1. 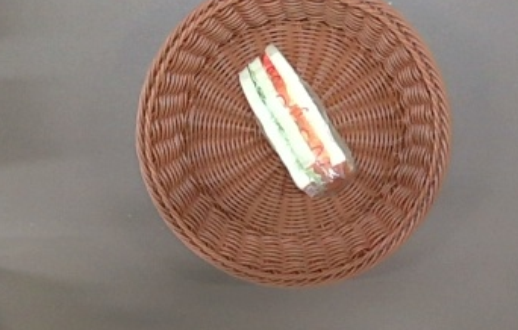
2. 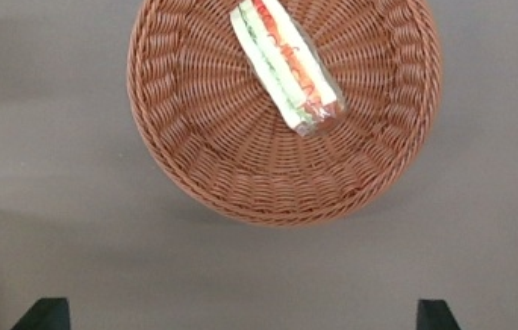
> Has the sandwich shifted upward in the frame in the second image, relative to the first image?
yes
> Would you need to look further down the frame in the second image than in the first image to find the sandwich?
no
